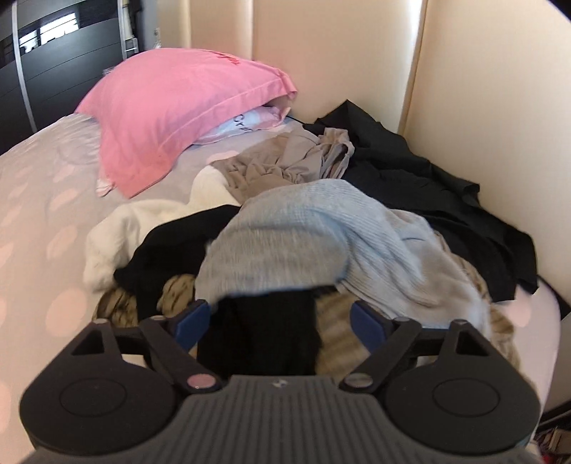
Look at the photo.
**Depth check: is the spot at <320, 75> in front of the spot at <373, 154> from the camera's point of view? (Y/N)**
N.

**How much distance separates the camera from the spot at <325, 286>? Reply in plain English.**
It's 6.6 inches away.

**Measure the straight-line distance from the spot at <486, 219> to the spot at <479, 112>. Reply in plain English.**
Just about 6.1 inches.

**Looking at this photo, what's the depth of the spot at <71, 381>? Reply in plain English.**
1.7 inches from the camera.

